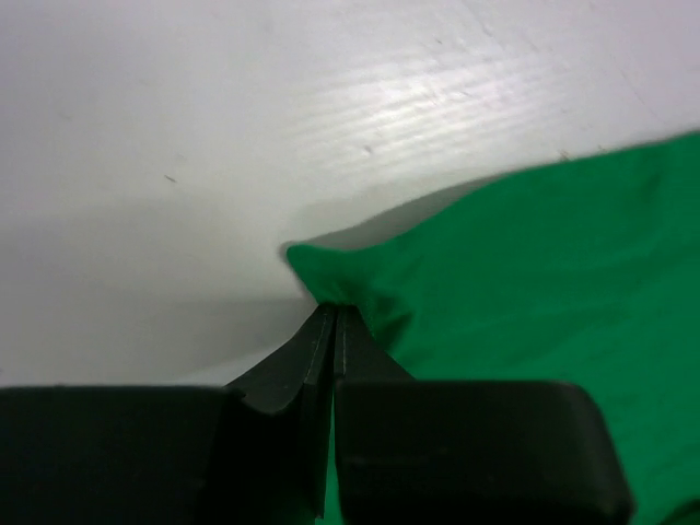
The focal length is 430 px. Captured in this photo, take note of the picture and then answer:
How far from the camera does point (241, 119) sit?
0.121m

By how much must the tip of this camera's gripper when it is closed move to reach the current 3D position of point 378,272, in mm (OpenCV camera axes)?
(15, -15, 0)

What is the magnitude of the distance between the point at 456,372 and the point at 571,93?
11.5 cm

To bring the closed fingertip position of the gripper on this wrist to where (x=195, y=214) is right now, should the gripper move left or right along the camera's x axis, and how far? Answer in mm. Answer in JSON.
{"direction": "left", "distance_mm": 41}

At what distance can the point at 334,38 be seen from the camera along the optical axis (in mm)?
122

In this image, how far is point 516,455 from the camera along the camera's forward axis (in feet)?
0.097

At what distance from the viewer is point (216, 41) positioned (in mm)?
113

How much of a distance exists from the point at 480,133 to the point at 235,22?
8.3cm

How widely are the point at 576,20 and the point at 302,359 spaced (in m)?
0.141

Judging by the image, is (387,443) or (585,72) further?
(585,72)

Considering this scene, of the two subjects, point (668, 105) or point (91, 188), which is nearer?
point (91, 188)

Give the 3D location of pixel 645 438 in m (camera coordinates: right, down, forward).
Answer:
(0.155, 0.090, 0.224)

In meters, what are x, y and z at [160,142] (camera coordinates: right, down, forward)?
(-0.053, -0.035, 0.117)

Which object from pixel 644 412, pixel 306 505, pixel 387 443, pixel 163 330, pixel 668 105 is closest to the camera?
pixel 387 443

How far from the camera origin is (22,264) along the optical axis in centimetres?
11.7

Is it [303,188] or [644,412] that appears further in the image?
[644,412]

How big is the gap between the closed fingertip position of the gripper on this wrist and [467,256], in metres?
0.055

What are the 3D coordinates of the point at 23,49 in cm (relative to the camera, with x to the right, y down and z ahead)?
(-8.0, -5.3, 10.3)

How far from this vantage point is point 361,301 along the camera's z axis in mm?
152

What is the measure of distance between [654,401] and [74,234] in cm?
26.5

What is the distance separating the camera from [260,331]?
14.3 cm

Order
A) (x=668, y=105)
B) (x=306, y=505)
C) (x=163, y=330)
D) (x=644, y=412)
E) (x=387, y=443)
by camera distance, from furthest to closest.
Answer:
(x=644, y=412) → (x=668, y=105) → (x=163, y=330) → (x=306, y=505) → (x=387, y=443)

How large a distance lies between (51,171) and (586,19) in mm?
171

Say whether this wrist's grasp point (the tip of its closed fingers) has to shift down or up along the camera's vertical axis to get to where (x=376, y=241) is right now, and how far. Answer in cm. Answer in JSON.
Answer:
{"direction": "up", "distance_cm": 2.6}

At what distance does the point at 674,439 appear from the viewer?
0.752 feet

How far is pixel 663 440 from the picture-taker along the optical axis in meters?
0.227

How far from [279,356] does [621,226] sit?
15.4 centimetres
